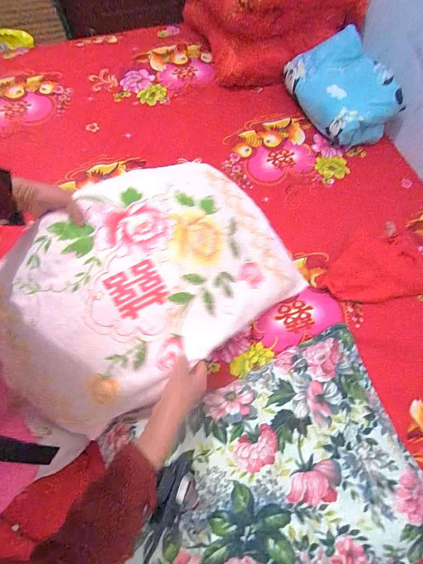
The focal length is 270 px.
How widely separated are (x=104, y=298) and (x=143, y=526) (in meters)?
0.311

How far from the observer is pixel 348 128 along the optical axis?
83.1cm

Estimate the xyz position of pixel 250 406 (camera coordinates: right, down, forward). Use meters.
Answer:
(0.078, 0.251, 0.550)

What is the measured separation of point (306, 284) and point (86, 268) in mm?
523

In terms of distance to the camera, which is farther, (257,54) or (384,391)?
(257,54)

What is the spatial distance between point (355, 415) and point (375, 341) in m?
0.204

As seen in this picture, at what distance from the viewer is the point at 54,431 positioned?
53.4cm

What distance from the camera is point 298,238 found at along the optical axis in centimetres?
84.9

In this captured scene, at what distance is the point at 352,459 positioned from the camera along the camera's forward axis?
0.516 metres

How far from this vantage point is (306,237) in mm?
856

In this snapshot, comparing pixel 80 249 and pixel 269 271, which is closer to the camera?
pixel 80 249

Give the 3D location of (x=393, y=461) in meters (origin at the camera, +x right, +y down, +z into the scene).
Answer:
(0.345, 0.341, 0.516)

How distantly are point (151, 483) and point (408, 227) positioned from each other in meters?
0.899

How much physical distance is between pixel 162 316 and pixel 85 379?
17.2 centimetres

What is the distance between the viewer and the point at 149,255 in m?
0.497

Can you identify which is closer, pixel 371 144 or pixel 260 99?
pixel 371 144

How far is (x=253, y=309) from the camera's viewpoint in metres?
0.589

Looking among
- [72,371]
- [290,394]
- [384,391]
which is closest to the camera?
[72,371]

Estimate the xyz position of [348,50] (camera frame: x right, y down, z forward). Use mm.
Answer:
(429, -725, 853)

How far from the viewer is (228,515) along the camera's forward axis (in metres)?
0.470

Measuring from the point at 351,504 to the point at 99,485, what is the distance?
1.442ft

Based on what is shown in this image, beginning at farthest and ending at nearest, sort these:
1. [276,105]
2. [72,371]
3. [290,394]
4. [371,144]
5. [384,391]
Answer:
[276,105] > [371,144] > [384,391] > [290,394] > [72,371]

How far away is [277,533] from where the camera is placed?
0.459m
